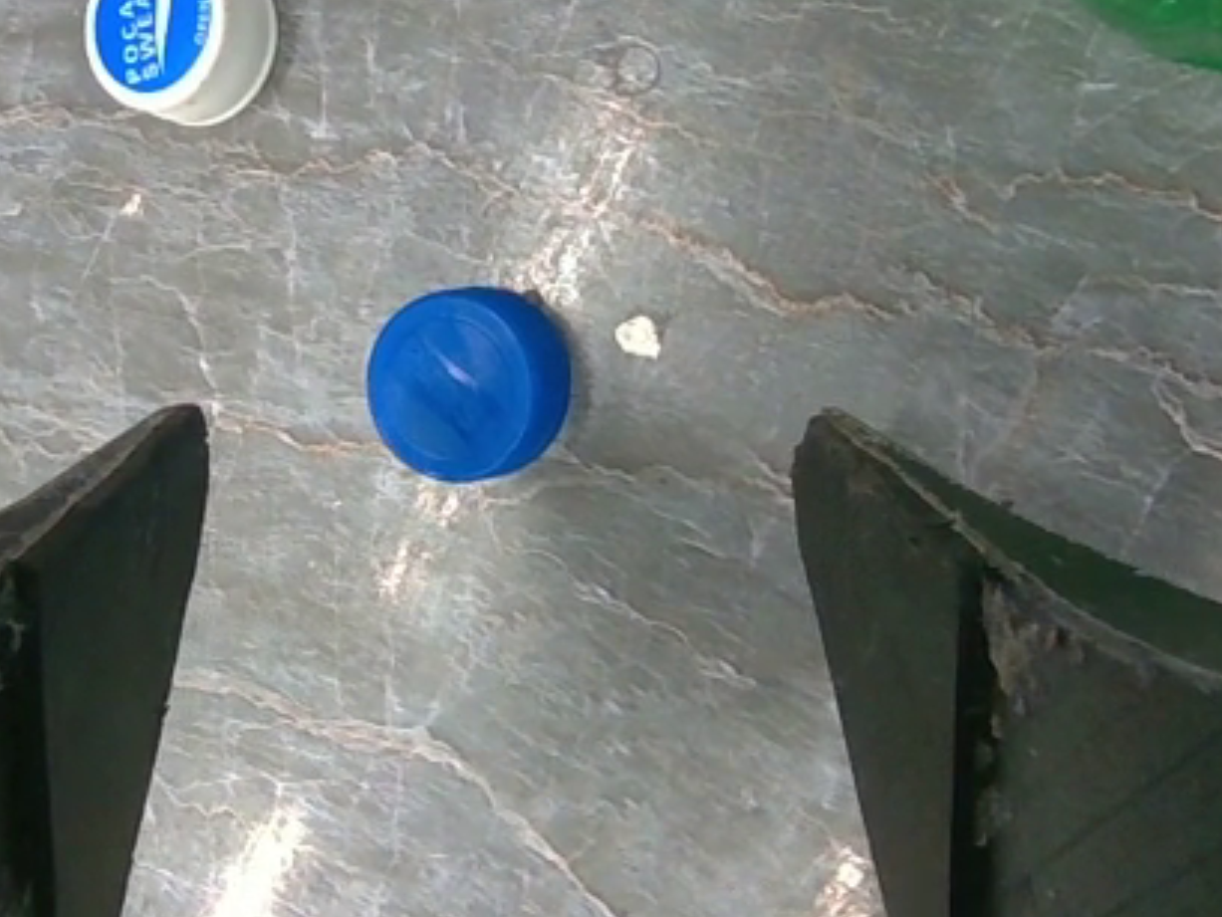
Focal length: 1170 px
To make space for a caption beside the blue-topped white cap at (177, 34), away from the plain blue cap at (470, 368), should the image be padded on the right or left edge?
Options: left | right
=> left
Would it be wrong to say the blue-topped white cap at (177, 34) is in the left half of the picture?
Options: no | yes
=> no
